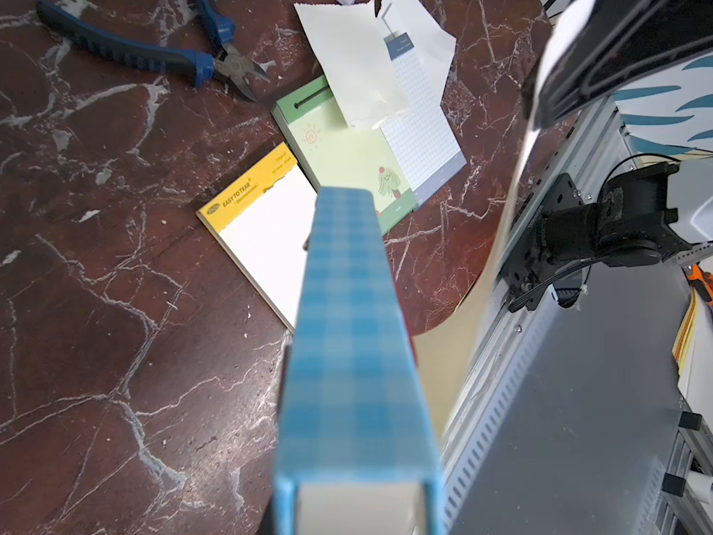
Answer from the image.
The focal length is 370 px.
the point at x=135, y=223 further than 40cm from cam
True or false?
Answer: false
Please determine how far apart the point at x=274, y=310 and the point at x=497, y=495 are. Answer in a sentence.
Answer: The estimated distance from the point at x=497, y=495 to the point at x=274, y=310 is 33.9cm.
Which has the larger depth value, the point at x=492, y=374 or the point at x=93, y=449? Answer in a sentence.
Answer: Looking at the point at x=492, y=374 and the point at x=93, y=449, the one further back is the point at x=492, y=374.
